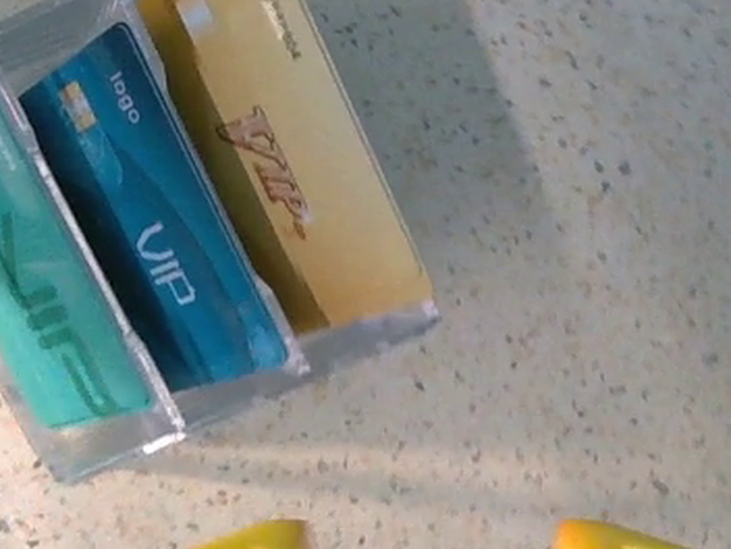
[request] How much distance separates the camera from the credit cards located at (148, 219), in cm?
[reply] Looks like 20.0 centimeters.
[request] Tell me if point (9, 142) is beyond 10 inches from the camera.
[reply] no
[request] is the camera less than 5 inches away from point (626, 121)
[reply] no
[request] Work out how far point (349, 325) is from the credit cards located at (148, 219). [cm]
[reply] Around 5.5 centimeters, point to point.
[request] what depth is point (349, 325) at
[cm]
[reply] Its depth is about 20.1 centimeters.
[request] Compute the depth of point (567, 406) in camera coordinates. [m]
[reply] I'd say 0.264 meters.
